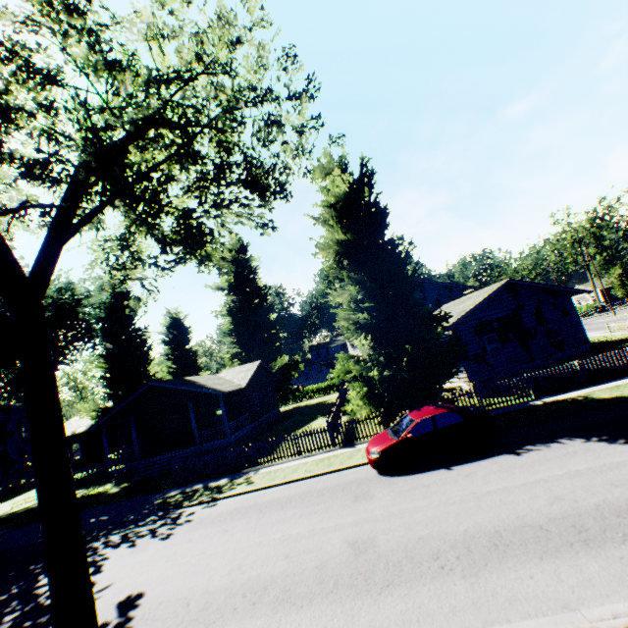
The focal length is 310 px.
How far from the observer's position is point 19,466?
1538 inches

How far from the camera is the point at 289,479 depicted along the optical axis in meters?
13.6

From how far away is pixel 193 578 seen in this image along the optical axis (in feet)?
26.9

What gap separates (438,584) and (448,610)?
62cm

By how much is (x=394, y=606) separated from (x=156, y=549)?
8808mm

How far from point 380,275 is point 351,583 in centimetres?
1294

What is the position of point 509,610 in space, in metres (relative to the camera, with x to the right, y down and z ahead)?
(3.07, 4.65, 4.92)

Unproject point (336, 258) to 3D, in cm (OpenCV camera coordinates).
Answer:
(137, -343, 1945)

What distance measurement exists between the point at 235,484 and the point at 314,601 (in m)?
9.93

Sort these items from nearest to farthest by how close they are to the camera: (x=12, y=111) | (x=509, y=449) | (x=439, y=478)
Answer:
(x=12, y=111), (x=439, y=478), (x=509, y=449)

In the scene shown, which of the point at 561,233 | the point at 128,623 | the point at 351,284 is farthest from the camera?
the point at 561,233

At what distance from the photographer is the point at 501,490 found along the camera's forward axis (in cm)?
837

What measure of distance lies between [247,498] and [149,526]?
4108mm

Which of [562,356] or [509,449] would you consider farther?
[562,356]

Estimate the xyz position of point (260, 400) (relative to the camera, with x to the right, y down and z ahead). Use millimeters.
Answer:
(-5487, 8910, 32219)

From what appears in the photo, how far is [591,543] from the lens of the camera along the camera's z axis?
19.0ft

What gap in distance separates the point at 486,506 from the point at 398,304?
32.9ft

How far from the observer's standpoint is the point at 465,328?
65.8 ft

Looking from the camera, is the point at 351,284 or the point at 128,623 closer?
the point at 128,623

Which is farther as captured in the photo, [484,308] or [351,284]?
[484,308]

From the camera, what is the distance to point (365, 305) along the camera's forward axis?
15.9 meters

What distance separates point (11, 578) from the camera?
11406mm

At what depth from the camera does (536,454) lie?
9.84 m
